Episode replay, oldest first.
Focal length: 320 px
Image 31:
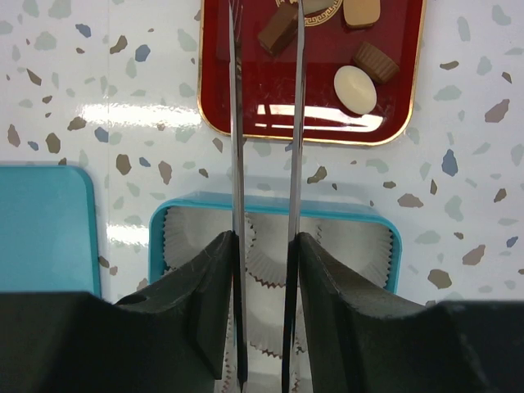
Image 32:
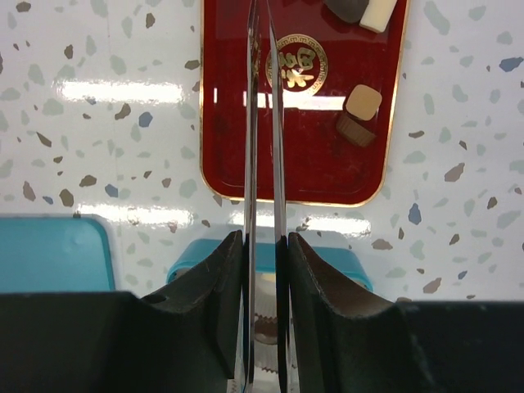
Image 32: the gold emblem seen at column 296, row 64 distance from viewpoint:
0.285 meters
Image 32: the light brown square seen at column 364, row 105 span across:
0.027 meters
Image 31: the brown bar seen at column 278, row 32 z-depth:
0.243 meters
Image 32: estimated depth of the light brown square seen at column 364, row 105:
0.281 meters
